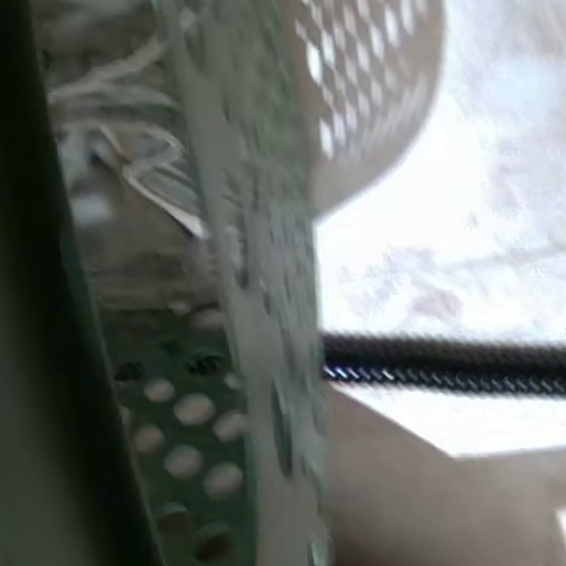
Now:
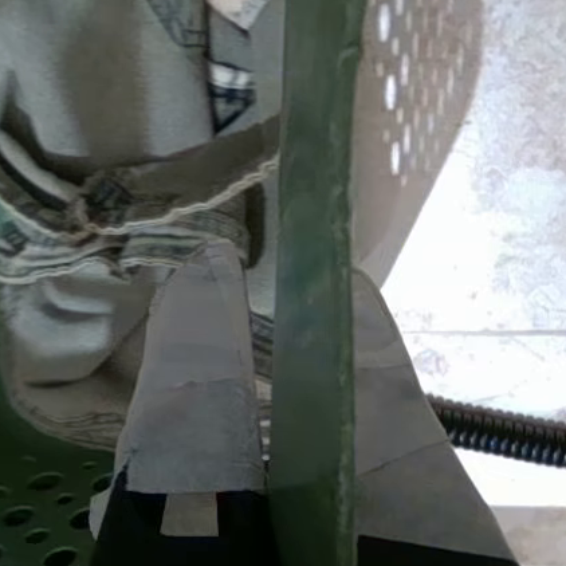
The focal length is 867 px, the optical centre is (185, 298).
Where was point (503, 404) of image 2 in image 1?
[531, 337]
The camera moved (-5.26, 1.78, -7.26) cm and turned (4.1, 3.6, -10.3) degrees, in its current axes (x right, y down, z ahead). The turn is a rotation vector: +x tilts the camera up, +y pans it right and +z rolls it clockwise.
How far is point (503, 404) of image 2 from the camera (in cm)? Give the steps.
Match in image 1: (531, 337)
Lens distortion: small
Corrected for the turn = (531, 337) rotated by (-4.1, -3.6, 10.3) degrees = (454, 453)
Shift in x = 454 − 503 = -49 px
Pixels from centre = 454 − 185 = 269 px
Depth = (focal length × move right − pixels from centre × move ahead) / shift = (867 × (-5.26) − 269 × (-7.26)) / (-49) = (-4560.42 − (-1952.94)) / (-49) = -2607.48 / (-49) = 53.2 cm
